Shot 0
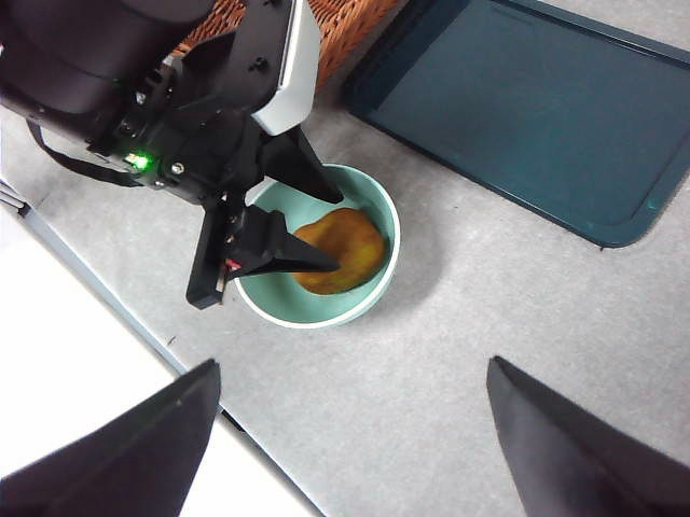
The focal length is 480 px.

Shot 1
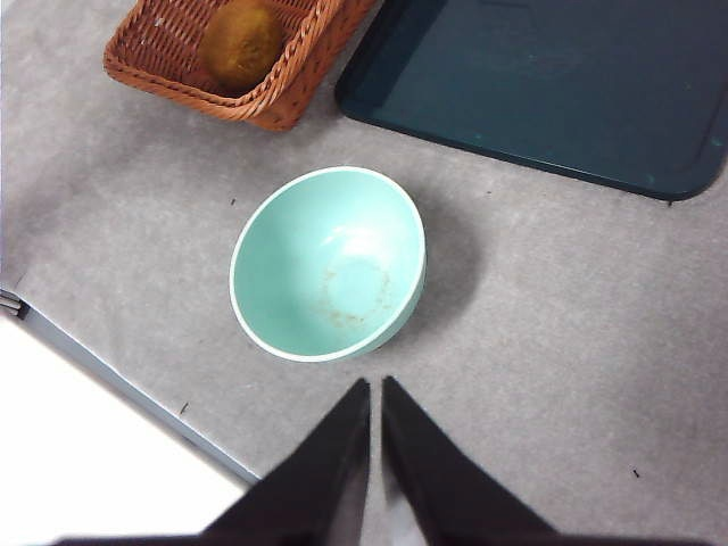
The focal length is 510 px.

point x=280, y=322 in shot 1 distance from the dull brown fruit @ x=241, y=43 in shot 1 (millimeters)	232
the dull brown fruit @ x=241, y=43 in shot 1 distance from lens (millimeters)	402
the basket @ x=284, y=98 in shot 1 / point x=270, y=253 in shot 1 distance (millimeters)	126
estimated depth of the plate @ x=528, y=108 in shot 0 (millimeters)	381
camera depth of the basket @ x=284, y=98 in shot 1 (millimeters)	377
